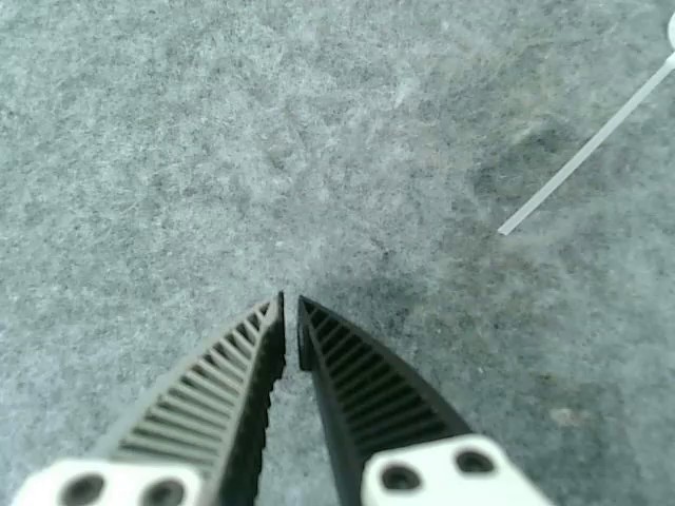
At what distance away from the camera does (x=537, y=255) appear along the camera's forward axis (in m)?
0.144

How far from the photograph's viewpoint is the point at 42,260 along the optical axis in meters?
0.152

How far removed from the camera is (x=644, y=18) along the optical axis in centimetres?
15.9

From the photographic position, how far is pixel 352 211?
0.491 feet

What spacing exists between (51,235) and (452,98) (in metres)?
0.137

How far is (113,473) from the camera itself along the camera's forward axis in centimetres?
7.3

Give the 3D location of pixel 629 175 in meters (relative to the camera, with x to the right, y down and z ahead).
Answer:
(0.091, -0.025, 0.148)

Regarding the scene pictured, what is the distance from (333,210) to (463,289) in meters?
0.047

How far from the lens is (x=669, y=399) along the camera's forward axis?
5.31 inches

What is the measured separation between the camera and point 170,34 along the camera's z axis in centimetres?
16.5

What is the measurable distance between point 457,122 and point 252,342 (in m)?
0.096

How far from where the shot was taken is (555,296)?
14.2 centimetres

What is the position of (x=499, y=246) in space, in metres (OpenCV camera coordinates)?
(0.050, -0.003, 0.145)

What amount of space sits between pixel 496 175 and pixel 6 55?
0.568 feet

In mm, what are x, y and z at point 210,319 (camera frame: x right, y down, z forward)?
(-38, 19, 145)

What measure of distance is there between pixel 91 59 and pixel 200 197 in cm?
6.5

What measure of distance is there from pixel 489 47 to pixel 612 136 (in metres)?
0.049

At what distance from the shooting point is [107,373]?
144 mm
